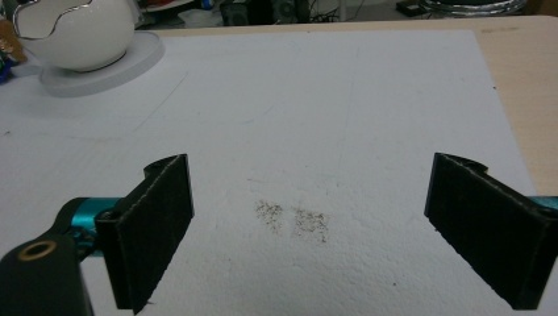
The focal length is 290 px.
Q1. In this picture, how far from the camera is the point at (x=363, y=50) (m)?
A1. 0.332 metres.

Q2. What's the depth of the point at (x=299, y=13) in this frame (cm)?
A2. 165.6 centimetres.

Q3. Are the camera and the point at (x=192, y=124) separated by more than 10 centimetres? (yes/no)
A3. Yes.

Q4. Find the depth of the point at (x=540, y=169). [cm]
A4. 19.8 centimetres.

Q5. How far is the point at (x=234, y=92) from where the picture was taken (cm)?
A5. 30.9 centimetres.

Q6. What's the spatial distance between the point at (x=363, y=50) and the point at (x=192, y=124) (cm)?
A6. 21.1 centimetres.

